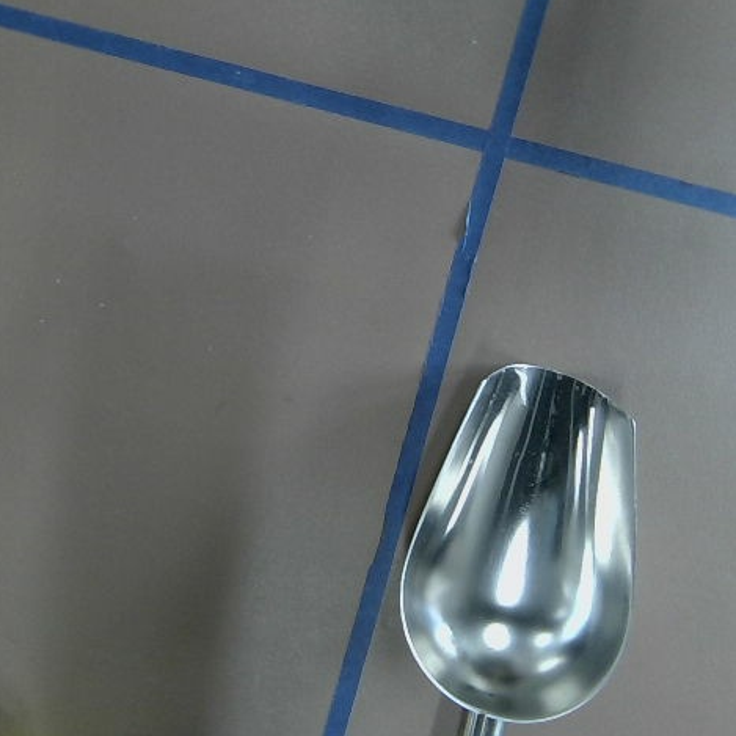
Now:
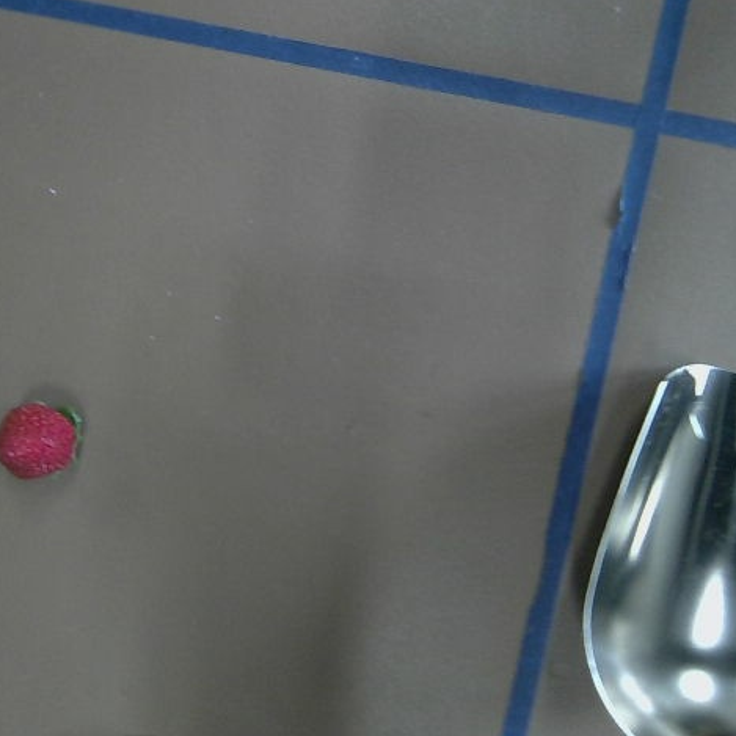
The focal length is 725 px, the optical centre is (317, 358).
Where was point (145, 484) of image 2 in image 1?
[32, 452]
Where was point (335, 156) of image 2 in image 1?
[214, 161]
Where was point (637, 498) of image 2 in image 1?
[458, 475]
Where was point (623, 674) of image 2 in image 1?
[436, 624]
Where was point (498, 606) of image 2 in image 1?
[343, 567]
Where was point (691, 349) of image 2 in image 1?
[519, 350]
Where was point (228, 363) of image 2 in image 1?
[111, 346]
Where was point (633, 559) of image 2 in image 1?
[451, 526]
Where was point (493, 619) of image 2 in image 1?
[339, 578]
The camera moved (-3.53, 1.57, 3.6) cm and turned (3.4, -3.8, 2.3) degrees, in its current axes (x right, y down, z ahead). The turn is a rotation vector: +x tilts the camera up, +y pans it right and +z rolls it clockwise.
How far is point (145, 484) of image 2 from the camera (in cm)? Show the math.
Same point in image 1: (32, 452)
Lens distortion: small
Corrected for the turn = (32, 452) rotated by (-3.4, 3.8, -2.3) degrees = (88, 504)
Parallax in x = 88 - 145 = -57 px
Pixels from centre = 88 - 317 = -229 px
Depth = (focal length * move right - pixels from centre * move ahead) / parallax = (725 * (-3.53) - (-229) * 3.6) / (-57) = (-2559.25 - (-824.4)) / (-57) = -1734.85 / (-57) = 30.4 cm
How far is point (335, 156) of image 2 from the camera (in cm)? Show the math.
Same point in image 1: (214, 161)
Lens distortion: small
Corrected for the turn = (214, 161) rotated by (-3.4, 3.8, -2.3) degrees = (257, 211)
Parallax in x = 257 - 335 = -78 px
Pixels from centre = 257 - 317 = -60 px
Depth = (focal length * move right - pixels from centre * move ahead) / parallax = (725 * (-3.53) - (-60) * 3.6) / (-78) = (-2559.25 - (-216)) / (-78) = -2343.25 / (-78) = 30.0 cm
